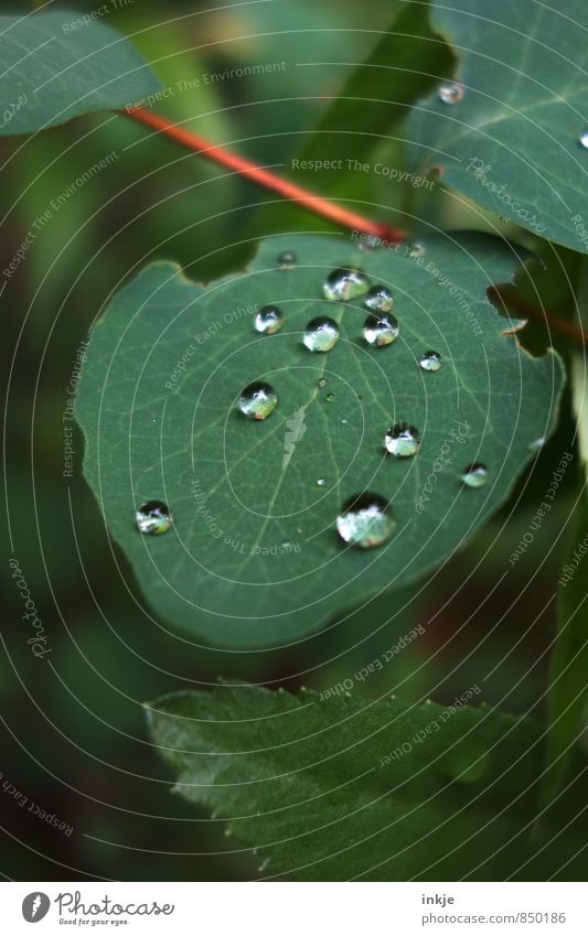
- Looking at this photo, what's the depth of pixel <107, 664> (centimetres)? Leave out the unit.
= 10.2
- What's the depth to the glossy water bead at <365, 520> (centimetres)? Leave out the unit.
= 8.7
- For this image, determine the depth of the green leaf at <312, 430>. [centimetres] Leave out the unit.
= 8.7
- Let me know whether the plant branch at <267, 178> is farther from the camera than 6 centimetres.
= Yes.
